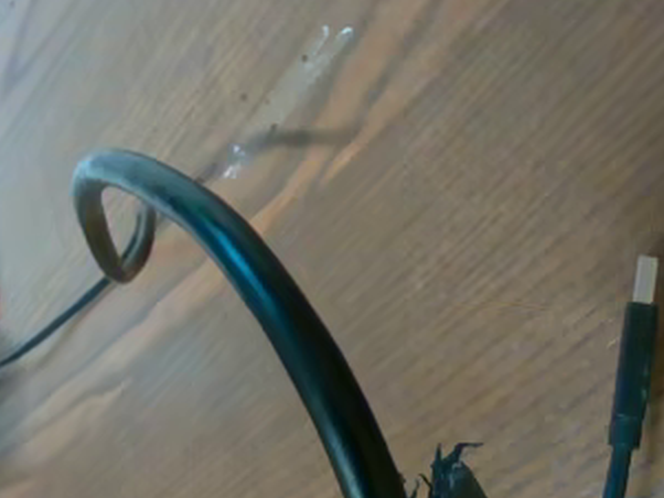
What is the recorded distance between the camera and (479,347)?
0.207 metres

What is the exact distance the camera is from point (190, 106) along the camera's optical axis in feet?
1.078

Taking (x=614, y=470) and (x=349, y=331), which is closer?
(x=614, y=470)

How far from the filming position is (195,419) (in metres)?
0.296

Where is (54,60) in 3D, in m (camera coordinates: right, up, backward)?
(-0.159, 0.109, -0.434)

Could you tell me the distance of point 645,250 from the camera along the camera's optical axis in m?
0.176

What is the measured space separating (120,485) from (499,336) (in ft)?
0.677

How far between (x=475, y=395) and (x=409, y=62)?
0.113 metres

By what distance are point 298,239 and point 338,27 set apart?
0.261 feet

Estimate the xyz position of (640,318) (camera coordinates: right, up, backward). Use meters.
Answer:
(0.077, -0.017, -0.171)

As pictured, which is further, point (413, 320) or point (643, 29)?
point (413, 320)

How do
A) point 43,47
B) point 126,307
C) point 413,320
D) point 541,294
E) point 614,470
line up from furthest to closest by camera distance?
1. point 43,47
2. point 126,307
3. point 413,320
4. point 541,294
5. point 614,470

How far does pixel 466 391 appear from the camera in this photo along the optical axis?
208mm

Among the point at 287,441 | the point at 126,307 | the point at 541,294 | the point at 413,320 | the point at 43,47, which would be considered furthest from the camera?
the point at 43,47

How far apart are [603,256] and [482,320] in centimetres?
4.1

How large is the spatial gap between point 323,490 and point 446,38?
0.511 feet

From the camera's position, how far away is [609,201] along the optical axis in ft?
0.605

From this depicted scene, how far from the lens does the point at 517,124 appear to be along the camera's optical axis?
20.8cm

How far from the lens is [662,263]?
0.566 ft

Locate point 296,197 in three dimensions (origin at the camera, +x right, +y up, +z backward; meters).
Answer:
(-0.012, 0.019, -0.272)

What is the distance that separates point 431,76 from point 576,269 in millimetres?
84

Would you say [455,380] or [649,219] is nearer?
[649,219]

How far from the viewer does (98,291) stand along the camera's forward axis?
0.359 metres
